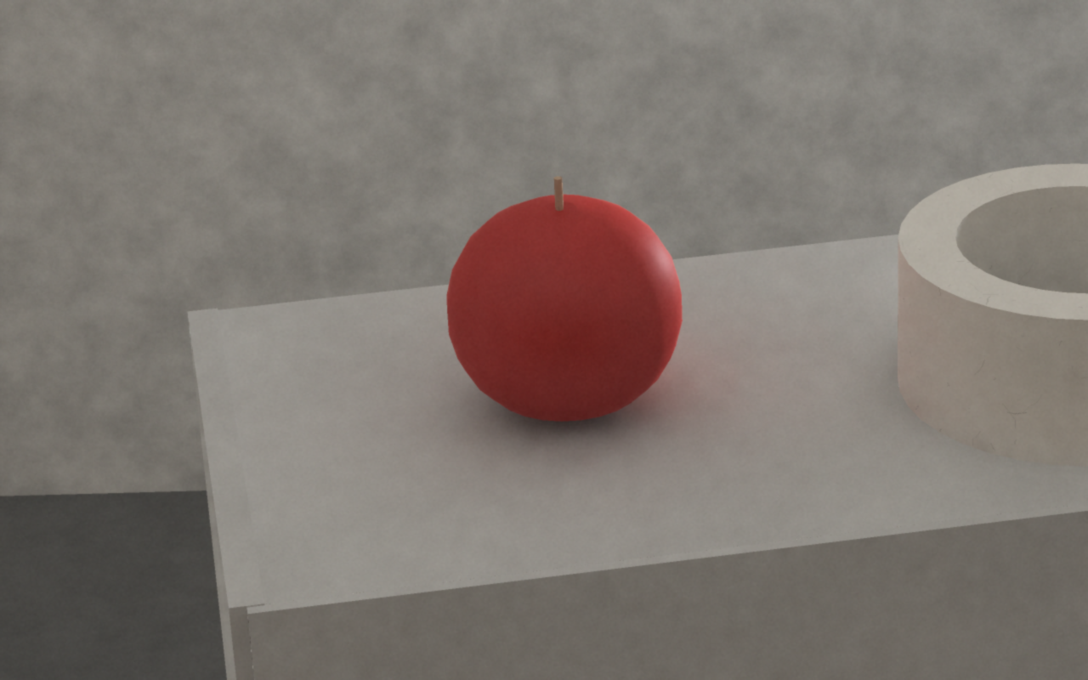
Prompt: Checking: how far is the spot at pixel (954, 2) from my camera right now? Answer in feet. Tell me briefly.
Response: Looks like 11.2 ft.

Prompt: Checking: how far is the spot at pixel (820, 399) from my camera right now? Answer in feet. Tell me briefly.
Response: Looks like 3.2 ft.

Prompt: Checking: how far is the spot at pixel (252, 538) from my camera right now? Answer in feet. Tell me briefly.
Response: Looks like 3.0 ft.

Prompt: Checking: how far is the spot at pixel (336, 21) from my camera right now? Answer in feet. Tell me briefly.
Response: Looks like 11.3 ft.

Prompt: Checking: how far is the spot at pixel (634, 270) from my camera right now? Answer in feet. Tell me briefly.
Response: Looks like 3.1 ft.

